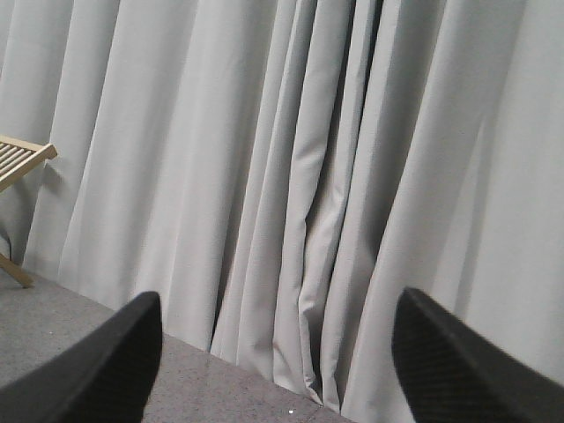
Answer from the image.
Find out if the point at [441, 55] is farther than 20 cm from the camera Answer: yep
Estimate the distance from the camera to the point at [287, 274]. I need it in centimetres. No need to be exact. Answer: The point at [287, 274] appears at a camera distance of 63 cm.
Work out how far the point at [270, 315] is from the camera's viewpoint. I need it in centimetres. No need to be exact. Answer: From the viewpoint of this photo, the point at [270, 315] is 67 cm away.
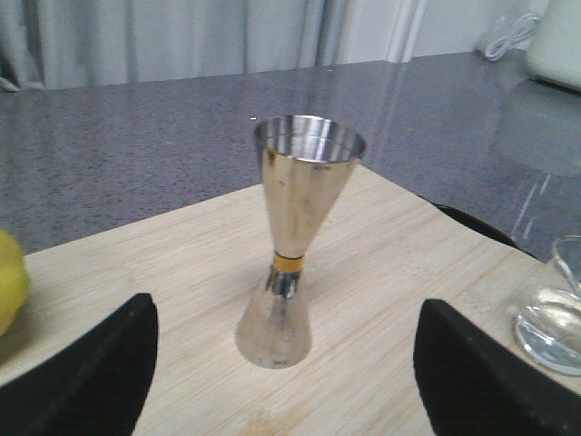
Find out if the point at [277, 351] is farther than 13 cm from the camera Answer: yep
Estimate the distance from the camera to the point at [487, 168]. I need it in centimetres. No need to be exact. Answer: The point at [487, 168] appears at a camera distance of 52 cm.
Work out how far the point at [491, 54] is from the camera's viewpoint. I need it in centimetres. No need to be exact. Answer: From the viewpoint of this photo, the point at [491, 54] is 105 cm away.
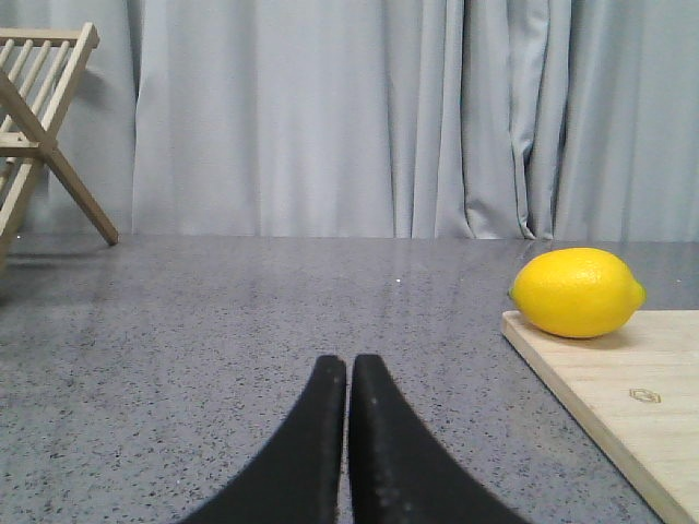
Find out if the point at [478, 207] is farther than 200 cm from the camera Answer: nope
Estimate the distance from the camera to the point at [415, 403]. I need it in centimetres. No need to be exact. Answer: The point at [415, 403] appears at a camera distance of 35 cm.
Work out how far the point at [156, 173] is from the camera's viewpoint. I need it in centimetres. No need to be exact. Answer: From the viewpoint of this photo, the point at [156, 173] is 75 cm away.
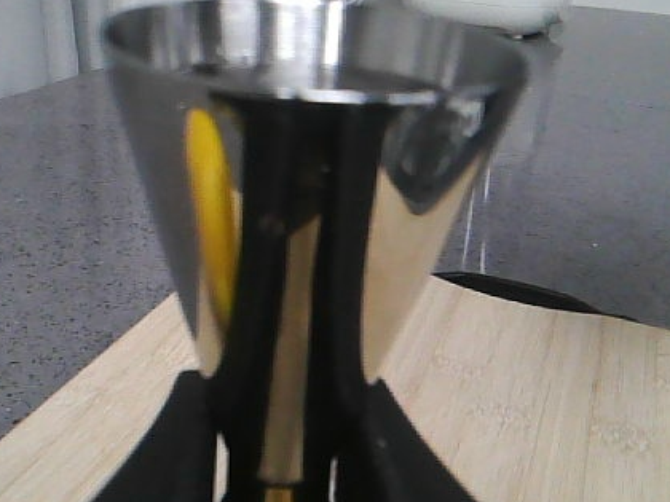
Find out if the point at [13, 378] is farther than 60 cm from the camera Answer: nope
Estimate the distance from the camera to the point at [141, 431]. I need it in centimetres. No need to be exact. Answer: The point at [141, 431] appears at a camera distance of 27 cm.
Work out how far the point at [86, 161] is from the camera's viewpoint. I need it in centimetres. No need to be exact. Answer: From the viewpoint of this photo, the point at [86, 161] is 54 cm away.
